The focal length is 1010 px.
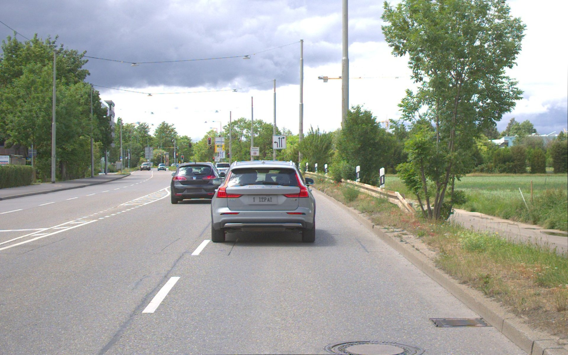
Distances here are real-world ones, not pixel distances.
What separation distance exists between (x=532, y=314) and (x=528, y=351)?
0.92 m

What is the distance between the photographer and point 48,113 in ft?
262

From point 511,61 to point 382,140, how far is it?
1989 cm

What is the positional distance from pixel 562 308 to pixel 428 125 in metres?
12.2

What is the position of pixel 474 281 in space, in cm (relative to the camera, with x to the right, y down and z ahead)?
(213, 118, 1119)

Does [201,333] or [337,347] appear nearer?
[337,347]

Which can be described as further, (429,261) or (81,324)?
(429,261)

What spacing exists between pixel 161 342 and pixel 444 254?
720 cm

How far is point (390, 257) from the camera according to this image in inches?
630

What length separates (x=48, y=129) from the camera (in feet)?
260

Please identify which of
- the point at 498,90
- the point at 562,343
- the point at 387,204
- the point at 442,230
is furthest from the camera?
the point at 387,204

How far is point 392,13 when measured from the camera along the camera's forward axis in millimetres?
19938

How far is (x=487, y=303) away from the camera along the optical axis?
9.98 metres

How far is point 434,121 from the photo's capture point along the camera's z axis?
65.9ft

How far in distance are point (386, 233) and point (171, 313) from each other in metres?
10.3

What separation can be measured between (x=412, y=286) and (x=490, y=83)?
8585mm

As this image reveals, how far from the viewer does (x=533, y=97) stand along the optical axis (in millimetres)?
20544

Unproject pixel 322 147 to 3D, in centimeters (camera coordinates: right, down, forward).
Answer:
(269, -174, 6758)

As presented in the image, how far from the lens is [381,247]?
1778cm

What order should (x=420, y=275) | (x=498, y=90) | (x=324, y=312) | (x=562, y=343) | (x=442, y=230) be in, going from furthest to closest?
(x=498, y=90) → (x=442, y=230) → (x=420, y=275) → (x=324, y=312) → (x=562, y=343)

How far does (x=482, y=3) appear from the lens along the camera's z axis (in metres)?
18.6

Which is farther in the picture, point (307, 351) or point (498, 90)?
point (498, 90)

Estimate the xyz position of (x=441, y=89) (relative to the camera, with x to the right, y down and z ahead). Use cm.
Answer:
(288, -151, 1832)
